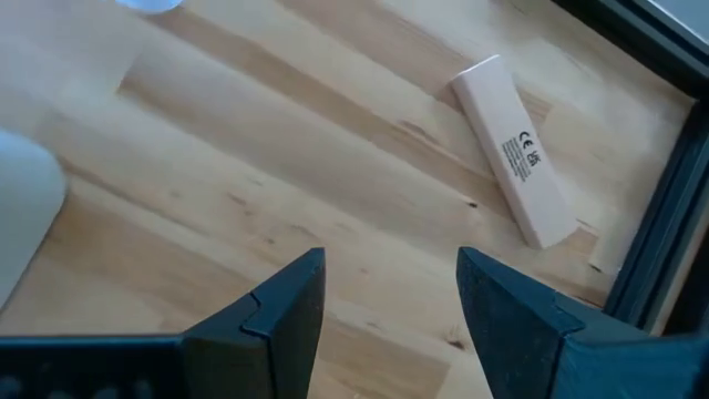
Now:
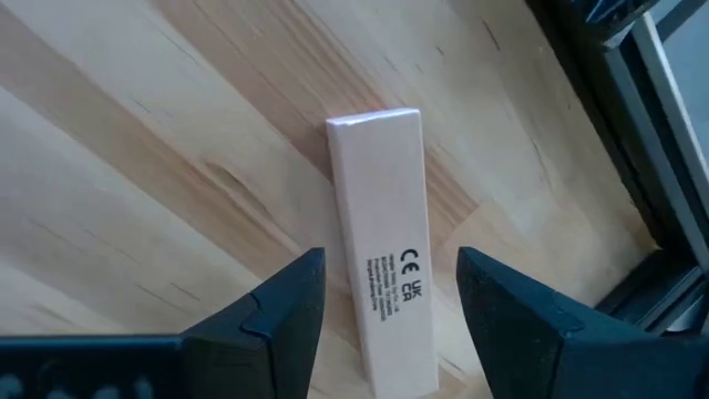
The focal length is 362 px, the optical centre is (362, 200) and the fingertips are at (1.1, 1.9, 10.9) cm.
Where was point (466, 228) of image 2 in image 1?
[550, 121]
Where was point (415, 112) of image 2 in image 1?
[498, 56]
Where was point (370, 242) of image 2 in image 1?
[499, 133]
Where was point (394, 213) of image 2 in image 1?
[507, 112]
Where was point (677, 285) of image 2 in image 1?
out of view
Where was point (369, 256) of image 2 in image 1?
[502, 142]
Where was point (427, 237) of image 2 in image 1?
[530, 124]
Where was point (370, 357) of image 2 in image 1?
[524, 210]
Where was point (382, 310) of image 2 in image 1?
[521, 175]
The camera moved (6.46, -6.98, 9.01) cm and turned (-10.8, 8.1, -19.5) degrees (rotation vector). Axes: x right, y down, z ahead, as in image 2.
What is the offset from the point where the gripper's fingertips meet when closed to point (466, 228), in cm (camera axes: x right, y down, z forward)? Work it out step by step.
Same point in image 1: (550, 121)
Lens distortion: small
Without the rotation = (550, 121) rotated by (10.8, -8.1, 19.5) degrees = (522, 114)
Shift in y = 114 - 228 = -114 px
Pixels from centre = 114 - 200 = -86 px
Depth = (focal length × move down - pixels from centre × move ahead) / shift = (362 × (-6.98) - (-86) × 9.01) / (-114) = (-2526.76 - (-774.86)) / (-114) = -1751.9 / (-114) = 15.4 cm
Right of the camera = (x - centre x) × depth / focal length = (466 - 362) × 15.4 / 362 = 4.4 cm
Down from the camera = (y - centre y) × depth / focal length = (228 - 200) × 15.4 / 362 = 1.2 cm
From the fingertips = (right, down, depth) - fingertips = (4.4, 1.2, 15.4) - (1.1, 1.9, 10.9) = (3.3, -0.7, 4.5) cm
Between the fingers? no
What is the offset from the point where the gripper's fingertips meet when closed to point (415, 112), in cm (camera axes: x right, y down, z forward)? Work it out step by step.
Same point in image 1: (498, 56)
Lens distortion: small
Without the rotation = (498, 56) rotated by (10.8, -8.1, 19.5) degrees = (504, 30)
Shift in x = 504 - 415 = 89 px
Pixels from centre = 504 - 362 = 142 px
Depth = (focal length × move right - pixels from centre × move ahead) / shift = (362 × 6.46 - 142 × 9.01) / 89 = (2338.52 - 1279.42) / 89 = 1059.1 / 89 = 11.9 cm
Right of the camera = (x - centre x) × depth / focal length = (415 - 362) × 11.9 / 362 = 1.7 cm
Down from the camera = (y - centre y) × depth / focal length = (112 - 200) × 11.9 / 362 = -2.9 cm
From the fingertips = (right, down, depth) - fingertips = (1.7, -2.9, 11.9) - (1.1, 1.9, 10.9) = (0.6, -4.8, 1.0) cm
Between the fingers? no
